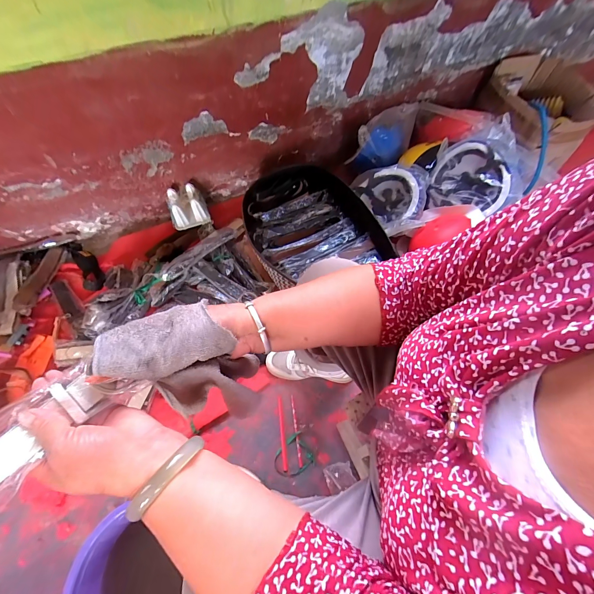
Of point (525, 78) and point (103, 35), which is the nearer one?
point (103, 35)

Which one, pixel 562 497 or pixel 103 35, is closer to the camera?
pixel 562 497

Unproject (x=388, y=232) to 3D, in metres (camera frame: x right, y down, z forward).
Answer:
(0.287, -0.204, 0.927)

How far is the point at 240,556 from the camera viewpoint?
8.72 inches

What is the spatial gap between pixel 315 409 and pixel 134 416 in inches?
22.89

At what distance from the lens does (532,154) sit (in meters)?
0.962

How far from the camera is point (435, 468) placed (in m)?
0.209

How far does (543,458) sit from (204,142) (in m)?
1.045

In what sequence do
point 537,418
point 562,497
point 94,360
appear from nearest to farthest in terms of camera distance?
point 562,497, point 537,418, point 94,360

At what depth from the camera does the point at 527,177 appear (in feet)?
3.050

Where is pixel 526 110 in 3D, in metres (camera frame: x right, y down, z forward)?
(0.754, -0.612, 0.967)

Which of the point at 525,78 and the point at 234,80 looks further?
the point at 525,78

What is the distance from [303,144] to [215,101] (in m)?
0.344

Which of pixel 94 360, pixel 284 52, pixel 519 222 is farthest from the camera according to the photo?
pixel 284 52

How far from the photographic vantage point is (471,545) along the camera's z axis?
18.1 cm

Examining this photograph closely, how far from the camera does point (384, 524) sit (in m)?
0.257

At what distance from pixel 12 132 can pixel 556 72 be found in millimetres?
1735

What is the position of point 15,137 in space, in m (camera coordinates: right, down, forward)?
(-0.708, -0.400, 0.740)

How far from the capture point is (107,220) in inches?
40.44

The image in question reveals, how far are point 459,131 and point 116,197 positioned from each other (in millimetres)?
1174

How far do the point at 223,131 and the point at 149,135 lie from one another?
21.4 cm

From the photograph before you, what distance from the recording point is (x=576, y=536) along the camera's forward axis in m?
0.138

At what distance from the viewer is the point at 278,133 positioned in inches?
38.91
